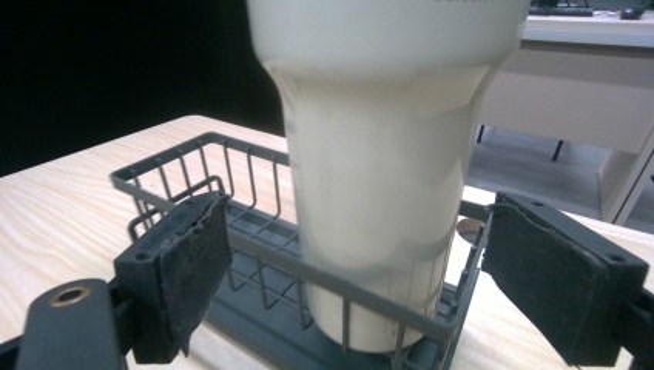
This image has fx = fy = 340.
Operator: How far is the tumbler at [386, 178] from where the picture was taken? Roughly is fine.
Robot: Its depth is about 5 inches.
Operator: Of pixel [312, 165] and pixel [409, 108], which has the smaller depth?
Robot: That's pixel [409, 108].
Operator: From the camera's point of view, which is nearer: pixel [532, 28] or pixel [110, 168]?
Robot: The nearer one is pixel [110, 168].
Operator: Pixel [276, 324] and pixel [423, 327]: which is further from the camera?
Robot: Pixel [276, 324] is more distant.
